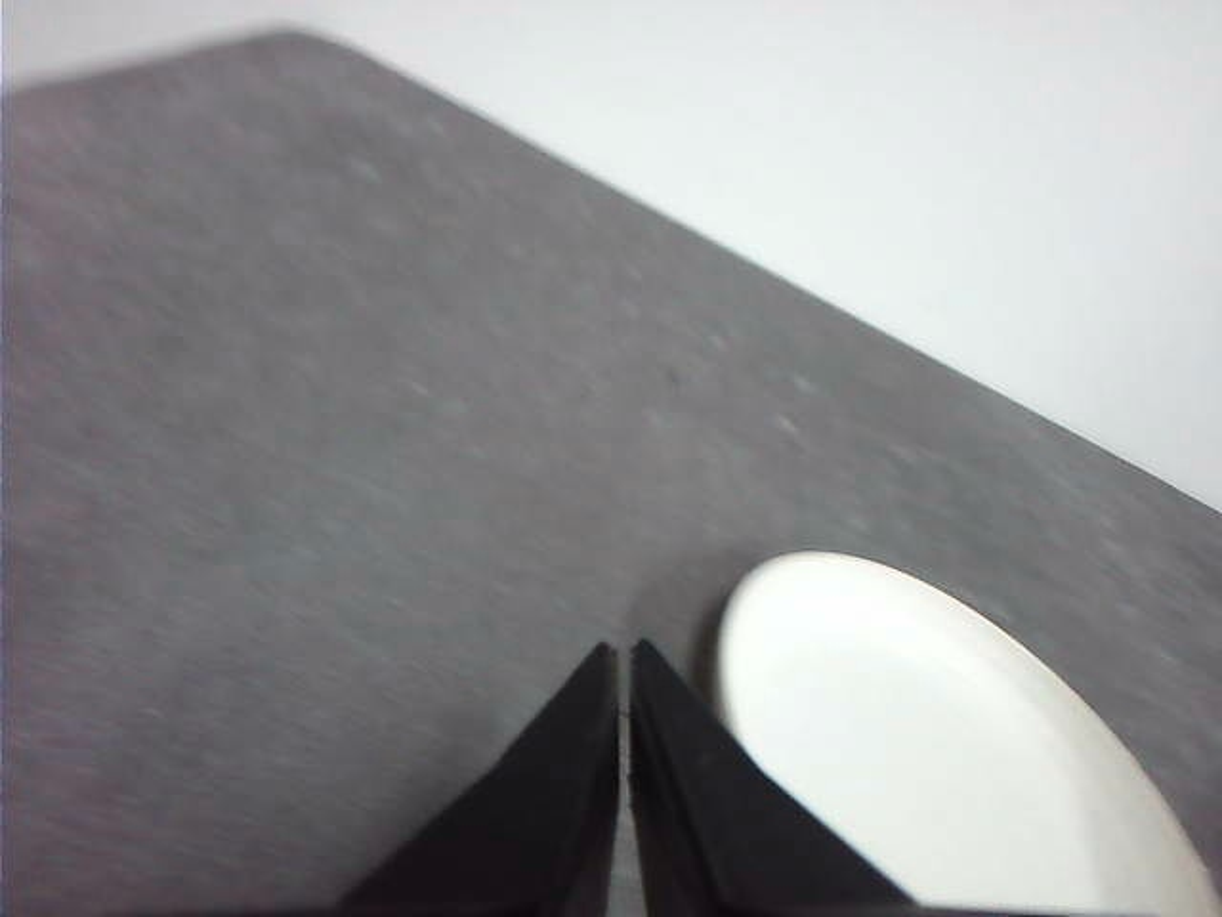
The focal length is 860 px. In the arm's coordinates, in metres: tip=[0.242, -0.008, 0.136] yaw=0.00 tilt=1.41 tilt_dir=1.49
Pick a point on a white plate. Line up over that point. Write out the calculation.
White plate: pixel (936, 747)
Where the gripper would land: below the image
Error right in the image: about 0.189 m
Error up in the image: about 0.143 m
Image right, in the arm's axes = (cos(yaw), sin(yaw)) = (cos(0.00), sin(0.00)) = (1.000, 0.000)
Image up, in the arm's axes = (-sin(yaw), cos(yaw)) = (0.000, 1.000)
Move = error right * image right + error up * image up = 0.189 * (1.000, 0.000) + 0.143 * (0.000, 1.000) = (0.189, 0.143) m
New position = tip + move = (0.242, -0.008) + (0.189, 0.143) = (0.431, 0.135) m
Distance to move = sqrt(0.189^2 + 0.143^2) = 0.237 m
Lined up before the move (within 0.02 m)? 0.237 >= 0.02, so no
